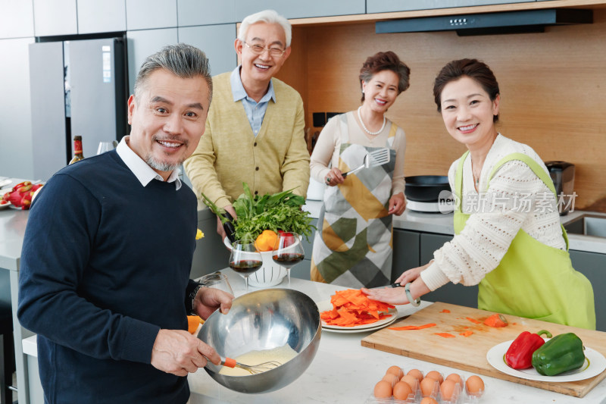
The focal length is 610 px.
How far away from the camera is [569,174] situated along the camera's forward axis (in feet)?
9.43

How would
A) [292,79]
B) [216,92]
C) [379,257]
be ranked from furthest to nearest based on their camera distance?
[292,79] > [379,257] > [216,92]

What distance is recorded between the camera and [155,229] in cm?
113

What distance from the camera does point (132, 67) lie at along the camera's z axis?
3.88 metres

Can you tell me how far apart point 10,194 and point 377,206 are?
156cm

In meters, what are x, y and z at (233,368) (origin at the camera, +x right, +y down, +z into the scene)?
(-0.14, 0.34, 1.26)

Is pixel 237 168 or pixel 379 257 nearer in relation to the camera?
pixel 237 168

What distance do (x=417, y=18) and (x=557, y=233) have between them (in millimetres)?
1507

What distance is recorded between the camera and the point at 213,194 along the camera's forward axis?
7.10 feet

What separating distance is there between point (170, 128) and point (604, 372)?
3.36ft

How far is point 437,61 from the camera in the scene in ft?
10.9

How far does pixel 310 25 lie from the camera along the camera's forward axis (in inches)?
135

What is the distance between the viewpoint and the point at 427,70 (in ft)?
11.0

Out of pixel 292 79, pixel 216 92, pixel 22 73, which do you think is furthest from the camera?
pixel 22 73

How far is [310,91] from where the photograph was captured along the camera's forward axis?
150 inches

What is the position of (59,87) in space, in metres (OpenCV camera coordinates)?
(-1.61, -0.76, 4.07)

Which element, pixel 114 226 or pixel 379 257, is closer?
pixel 114 226

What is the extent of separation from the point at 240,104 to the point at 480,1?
3.82 ft

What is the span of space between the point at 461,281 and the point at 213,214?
3.20 ft

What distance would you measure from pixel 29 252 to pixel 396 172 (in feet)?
6.83

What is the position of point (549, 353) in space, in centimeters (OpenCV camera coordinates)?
(51, 31, 127)

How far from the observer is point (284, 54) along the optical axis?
7.66ft

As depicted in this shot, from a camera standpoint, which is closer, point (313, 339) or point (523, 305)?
point (313, 339)
